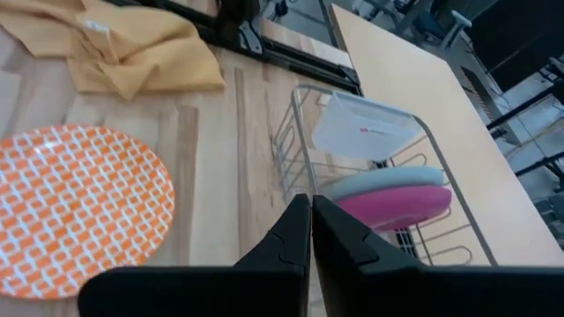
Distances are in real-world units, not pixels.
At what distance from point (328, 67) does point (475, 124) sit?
2.513 feet

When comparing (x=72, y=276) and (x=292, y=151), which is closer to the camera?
(x=72, y=276)

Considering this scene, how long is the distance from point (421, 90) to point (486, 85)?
11.900 ft

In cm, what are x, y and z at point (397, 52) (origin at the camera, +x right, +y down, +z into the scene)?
(44.8, -43.5, 115.9)

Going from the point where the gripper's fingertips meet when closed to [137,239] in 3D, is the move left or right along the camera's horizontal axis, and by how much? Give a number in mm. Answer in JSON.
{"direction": "left", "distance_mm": 196}

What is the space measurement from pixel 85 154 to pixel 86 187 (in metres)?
0.05

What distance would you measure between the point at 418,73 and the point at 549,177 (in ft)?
9.99

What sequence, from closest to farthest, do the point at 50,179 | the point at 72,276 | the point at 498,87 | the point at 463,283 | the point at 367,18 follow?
the point at 463,283, the point at 72,276, the point at 50,179, the point at 367,18, the point at 498,87

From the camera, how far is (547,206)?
1.99 meters

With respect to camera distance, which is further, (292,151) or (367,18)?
(367,18)

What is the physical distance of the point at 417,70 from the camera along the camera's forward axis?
1.17 m

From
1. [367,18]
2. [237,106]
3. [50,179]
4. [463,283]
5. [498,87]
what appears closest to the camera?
[463,283]

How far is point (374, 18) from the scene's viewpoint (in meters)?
3.21

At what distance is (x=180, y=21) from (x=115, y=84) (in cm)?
19.0

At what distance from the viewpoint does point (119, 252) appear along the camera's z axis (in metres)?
0.34

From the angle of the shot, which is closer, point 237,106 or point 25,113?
point 25,113

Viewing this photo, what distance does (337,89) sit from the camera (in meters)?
0.77

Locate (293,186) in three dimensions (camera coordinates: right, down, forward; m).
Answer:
(0.013, 0.049, 0.521)

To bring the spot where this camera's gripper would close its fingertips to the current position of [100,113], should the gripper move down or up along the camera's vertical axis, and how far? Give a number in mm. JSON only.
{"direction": "up", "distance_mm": 87}

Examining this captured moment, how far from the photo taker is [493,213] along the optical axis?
0.85 m

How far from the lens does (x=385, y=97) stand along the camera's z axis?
89.3 centimetres

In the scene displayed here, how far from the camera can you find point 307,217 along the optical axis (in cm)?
8.4

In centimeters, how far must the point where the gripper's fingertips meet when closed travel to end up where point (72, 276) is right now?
33.0

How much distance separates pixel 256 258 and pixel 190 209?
37.5cm

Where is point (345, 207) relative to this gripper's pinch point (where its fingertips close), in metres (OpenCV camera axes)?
(0.070, 0.049, 0.289)

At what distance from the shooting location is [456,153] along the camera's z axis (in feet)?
3.07

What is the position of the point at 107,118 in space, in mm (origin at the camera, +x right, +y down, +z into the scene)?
(-267, -60, 421)
